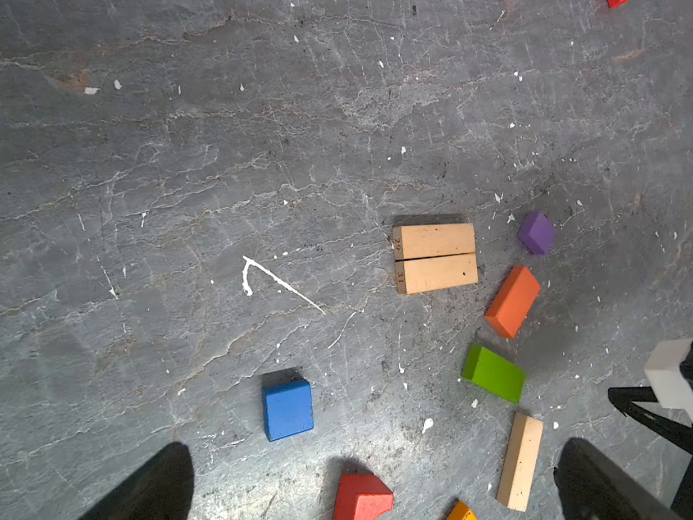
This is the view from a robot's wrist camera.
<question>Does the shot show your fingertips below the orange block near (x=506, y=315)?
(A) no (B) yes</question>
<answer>B</answer>
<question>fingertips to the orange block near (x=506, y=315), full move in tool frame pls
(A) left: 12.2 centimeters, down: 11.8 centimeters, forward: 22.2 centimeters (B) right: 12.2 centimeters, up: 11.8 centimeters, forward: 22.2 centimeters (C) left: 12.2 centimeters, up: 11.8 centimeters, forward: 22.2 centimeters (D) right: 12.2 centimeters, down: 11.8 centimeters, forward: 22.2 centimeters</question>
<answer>D</answer>
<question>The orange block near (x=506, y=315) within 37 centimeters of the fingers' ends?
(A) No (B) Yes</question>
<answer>B</answer>
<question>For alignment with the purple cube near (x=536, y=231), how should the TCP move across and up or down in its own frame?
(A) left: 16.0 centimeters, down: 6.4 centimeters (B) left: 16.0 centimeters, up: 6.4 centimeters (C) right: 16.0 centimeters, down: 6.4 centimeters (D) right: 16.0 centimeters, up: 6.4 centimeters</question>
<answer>C</answer>
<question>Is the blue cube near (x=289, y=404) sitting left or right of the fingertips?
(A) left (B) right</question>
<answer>A</answer>
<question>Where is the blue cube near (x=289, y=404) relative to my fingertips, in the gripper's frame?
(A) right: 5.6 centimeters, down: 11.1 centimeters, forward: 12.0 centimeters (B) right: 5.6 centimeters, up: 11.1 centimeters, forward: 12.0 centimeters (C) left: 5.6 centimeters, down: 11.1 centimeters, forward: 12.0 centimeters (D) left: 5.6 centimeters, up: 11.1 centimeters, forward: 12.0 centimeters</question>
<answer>C</answer>
